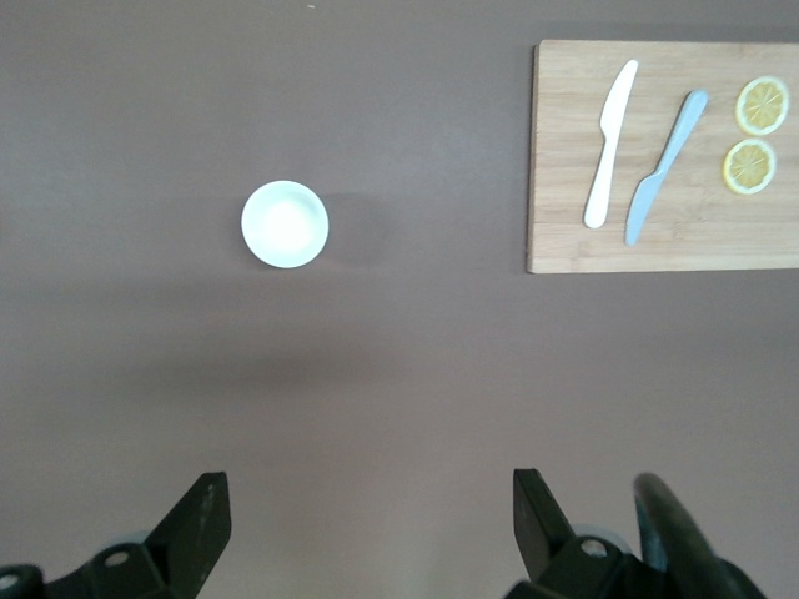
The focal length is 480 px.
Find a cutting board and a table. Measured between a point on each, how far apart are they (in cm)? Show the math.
Cutting board: pixel (574, 150), depth ≈ 50.4 cm
Table: pixel (367, 504), depth ≈ 57.2 cm
Offset across the image ≈ 45.8 cm
Depth offset = 57.2 − 50.4 = 6.8 cm
Total distance = √(offset across the image² + depth offset²) = √(45.8² + 6.8²) = 46.3 cm
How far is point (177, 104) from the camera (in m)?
0.478
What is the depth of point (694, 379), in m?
0.578
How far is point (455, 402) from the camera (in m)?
0.558
